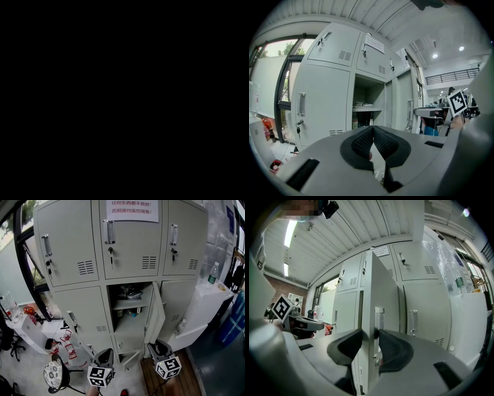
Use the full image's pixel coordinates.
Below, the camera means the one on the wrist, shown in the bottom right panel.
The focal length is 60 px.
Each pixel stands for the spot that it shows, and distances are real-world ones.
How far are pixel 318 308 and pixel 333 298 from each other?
61.9 cm

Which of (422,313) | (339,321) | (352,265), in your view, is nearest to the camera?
(422,313)

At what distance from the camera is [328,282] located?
6.860 feet

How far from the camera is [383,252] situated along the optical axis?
412 millimetres

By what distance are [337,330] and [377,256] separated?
0.718 metres

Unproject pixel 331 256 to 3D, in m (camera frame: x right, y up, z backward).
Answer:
(-1.251, 1.327, -1.331)

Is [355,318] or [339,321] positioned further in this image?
[339,321]

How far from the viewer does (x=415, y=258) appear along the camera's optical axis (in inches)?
11.80

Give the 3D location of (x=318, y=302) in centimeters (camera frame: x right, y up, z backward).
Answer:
(-239.5, -14.3, -207.1)

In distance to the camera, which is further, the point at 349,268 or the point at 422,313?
the point at 349,268

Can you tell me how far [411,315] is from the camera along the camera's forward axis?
0.250 meters

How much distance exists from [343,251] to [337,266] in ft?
1.618

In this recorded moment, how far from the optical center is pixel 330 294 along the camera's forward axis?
5.859 ft

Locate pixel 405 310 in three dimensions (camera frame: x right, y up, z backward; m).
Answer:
(0.179, -0.056, -0.270)

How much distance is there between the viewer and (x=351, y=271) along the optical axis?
0.506 metres

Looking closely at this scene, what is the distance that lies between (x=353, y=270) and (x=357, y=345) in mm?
567

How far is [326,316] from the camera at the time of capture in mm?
1662

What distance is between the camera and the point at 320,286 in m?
2.395

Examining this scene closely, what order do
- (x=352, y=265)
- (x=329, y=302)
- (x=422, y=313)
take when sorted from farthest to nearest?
(x=329, y=302), (x=352, y=265), (x=422, y=313)

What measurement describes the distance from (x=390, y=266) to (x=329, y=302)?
2.097 metres

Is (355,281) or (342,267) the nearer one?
(355,281)

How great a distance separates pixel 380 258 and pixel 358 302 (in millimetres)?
387

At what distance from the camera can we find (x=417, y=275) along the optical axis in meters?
0.278
